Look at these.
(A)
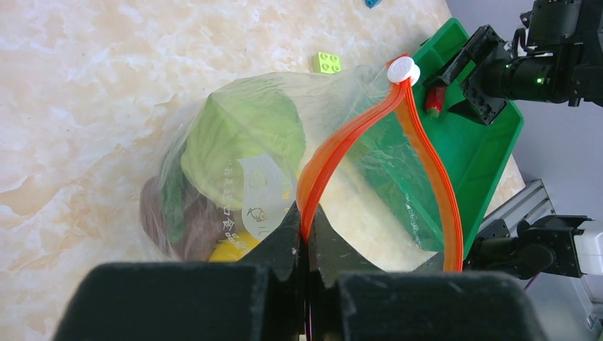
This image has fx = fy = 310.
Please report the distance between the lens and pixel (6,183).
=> 24.9 centimeters.
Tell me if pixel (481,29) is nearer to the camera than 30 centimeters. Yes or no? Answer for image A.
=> No.
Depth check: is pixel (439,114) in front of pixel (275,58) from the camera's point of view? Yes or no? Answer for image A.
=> No.
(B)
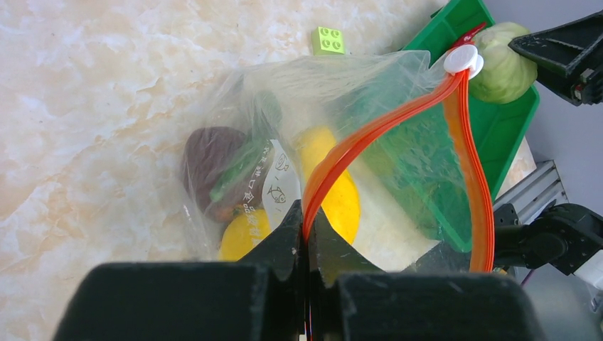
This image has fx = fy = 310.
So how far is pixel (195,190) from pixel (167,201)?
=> 2.7 centimeters.
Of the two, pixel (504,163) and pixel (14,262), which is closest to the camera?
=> Pixel (14,262).
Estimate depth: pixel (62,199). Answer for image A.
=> 26.4 centimeters.
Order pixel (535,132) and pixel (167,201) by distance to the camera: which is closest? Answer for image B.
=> Pixel (167,201).
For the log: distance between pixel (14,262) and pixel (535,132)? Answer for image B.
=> 85.8 centimeters.
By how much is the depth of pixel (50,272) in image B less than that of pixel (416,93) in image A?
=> 30.0 centimeters.
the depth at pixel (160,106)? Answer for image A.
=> 32.4 centimeters.
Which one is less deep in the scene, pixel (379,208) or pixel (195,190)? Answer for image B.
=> Pixel (195,190).
